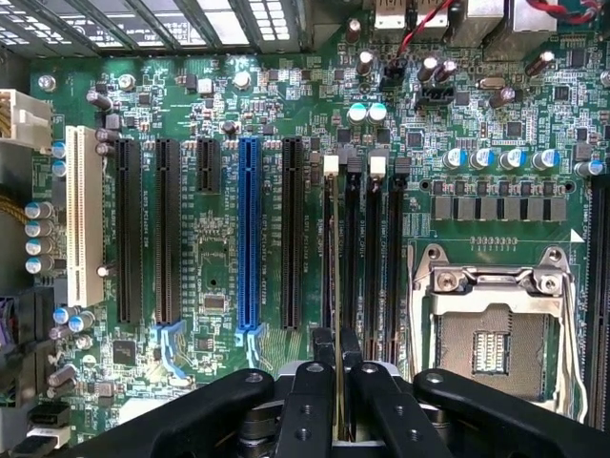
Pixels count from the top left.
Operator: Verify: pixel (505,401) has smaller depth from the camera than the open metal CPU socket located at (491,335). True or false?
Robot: true
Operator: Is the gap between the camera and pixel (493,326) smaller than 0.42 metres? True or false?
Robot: true
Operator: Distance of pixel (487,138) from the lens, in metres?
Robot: 0.175 metres
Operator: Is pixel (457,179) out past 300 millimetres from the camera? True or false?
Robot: false
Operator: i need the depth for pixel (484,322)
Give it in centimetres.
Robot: 17.6 centimetres
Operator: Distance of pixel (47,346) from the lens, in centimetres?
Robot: 18.7 centimetres
